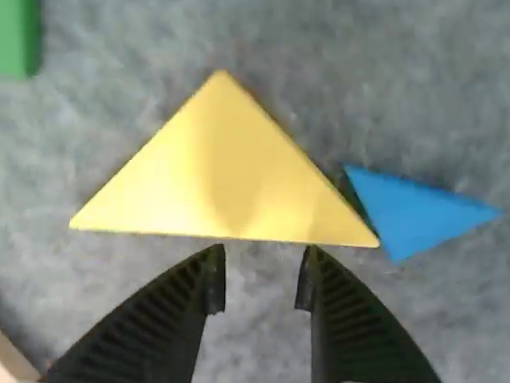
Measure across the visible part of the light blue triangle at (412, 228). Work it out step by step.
True size ≈ 2.4 cm
Edge pixels: (405, 258), (423, 185)
Apparent size = √((423 - 405)² + (258 - 185)²) = 75 px
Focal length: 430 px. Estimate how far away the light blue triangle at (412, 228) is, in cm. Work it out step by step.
Depth = focal length × true size / apparent size = 430 × 2.4 / 75 = 13.8 cm
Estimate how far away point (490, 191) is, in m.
0.133
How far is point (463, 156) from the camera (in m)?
0.130
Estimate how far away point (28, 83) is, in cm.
13.0
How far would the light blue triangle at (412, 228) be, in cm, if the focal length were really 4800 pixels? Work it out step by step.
Depth = focal length × true size / apparent size = 4800 × 2.4 / 75 = 153.6 cm
